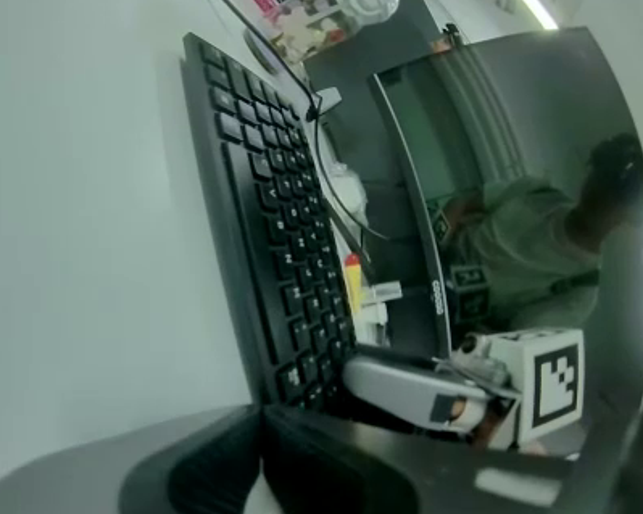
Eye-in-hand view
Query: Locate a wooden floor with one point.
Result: Can't see any wooden floor.
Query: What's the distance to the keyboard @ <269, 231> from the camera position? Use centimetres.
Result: 12.3 centimetres.
